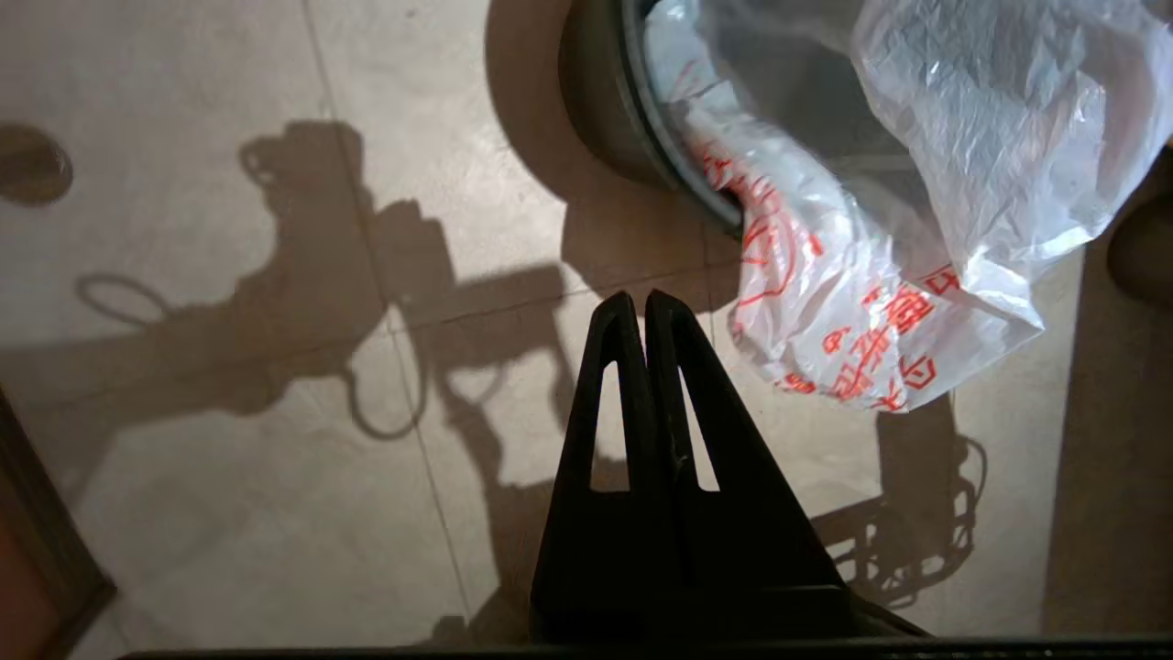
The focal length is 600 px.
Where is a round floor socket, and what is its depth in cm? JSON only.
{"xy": [34, 161], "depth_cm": 43.8}
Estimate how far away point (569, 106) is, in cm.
50.9
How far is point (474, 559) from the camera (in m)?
0.623
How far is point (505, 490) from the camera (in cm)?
60.9
